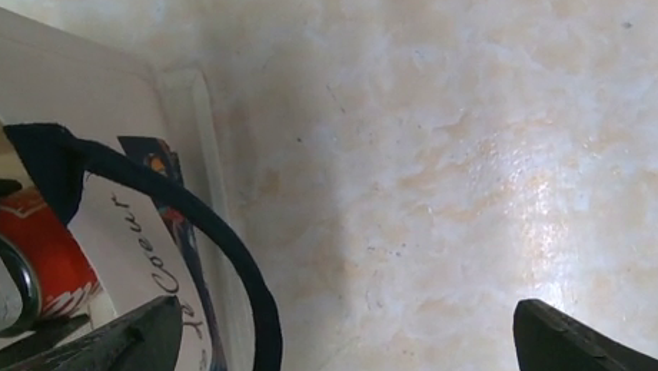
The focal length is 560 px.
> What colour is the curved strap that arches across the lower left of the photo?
The strap is a very dark blue-green, close to black.
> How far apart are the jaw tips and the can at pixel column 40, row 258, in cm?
The separation between the fingertips and the can at pixel column 40, row 258 measures 15.5 cm.
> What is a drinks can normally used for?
It is normally used to hold a drink, such as a fizzy soft drink.
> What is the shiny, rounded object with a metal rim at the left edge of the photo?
It is a metal drinks can, lying on its side.
